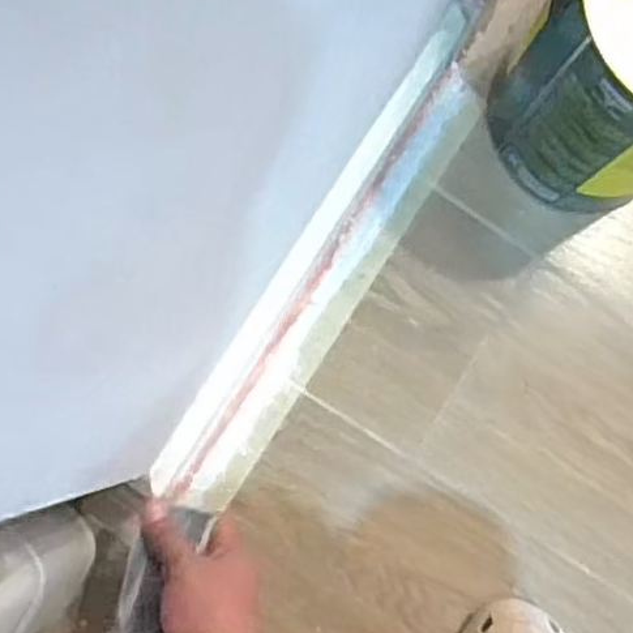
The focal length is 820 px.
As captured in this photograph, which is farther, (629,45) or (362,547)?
(362,547)

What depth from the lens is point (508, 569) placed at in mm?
657

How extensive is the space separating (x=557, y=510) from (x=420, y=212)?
0.28m

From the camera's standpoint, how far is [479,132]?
0.71 metres

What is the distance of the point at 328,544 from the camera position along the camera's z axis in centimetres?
65.7

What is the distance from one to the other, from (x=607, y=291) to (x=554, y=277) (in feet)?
0.16

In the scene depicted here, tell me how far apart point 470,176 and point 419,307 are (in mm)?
120

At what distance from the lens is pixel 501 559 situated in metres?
0.66

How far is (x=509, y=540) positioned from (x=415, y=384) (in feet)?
0.51

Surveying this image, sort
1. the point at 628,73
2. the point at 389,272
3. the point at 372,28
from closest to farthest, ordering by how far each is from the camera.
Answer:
the point at 628,73 < the point at 372,28 < the point at 389,272

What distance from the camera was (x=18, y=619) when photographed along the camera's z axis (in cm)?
46.6

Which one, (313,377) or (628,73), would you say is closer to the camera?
(628,73)

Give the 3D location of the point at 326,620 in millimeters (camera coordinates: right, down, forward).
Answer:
(8, 248, 647)

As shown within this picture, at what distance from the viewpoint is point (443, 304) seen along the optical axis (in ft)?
2.26

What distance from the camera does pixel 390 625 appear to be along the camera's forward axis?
25.49 inches

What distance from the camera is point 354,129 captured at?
628 mm

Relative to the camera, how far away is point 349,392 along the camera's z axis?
0.67 m

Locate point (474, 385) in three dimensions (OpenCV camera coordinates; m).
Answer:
(0.133, 0.058, 0.680)

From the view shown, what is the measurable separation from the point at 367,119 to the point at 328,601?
1.236ft

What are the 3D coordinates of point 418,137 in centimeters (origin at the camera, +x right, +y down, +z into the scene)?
(8.6, -14.6, 70.3)

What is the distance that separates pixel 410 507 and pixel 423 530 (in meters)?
0.02

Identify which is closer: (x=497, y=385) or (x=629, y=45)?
(x=629, y=45)

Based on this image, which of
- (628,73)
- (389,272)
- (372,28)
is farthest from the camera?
(389,272)
